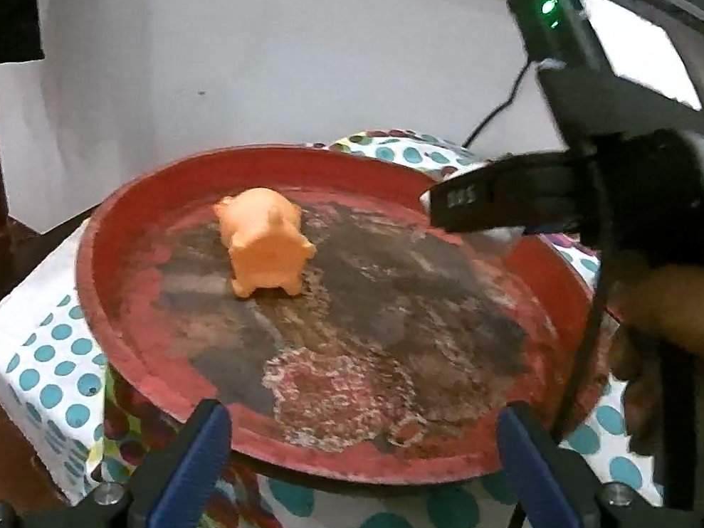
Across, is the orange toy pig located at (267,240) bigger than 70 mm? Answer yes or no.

No

